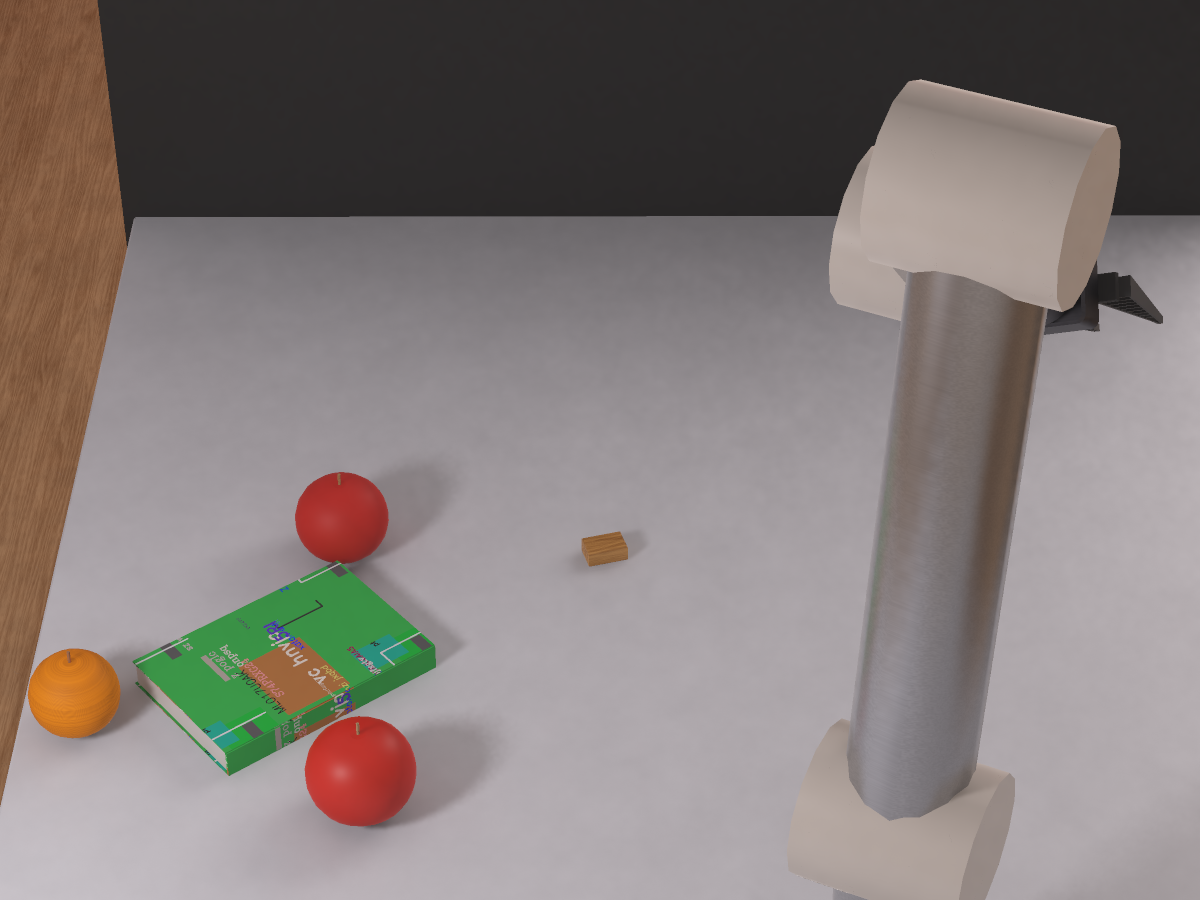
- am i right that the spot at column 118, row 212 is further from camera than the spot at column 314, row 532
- yep
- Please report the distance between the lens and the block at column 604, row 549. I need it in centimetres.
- 236 centimetres
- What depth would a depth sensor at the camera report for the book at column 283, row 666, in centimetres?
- 223 centimetres
